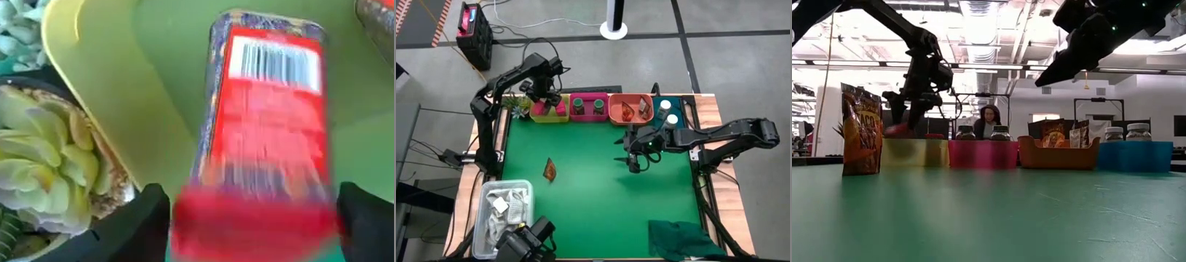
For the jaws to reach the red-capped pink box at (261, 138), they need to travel zero centimetres to the right, two centimetres up and zero centimetres back.
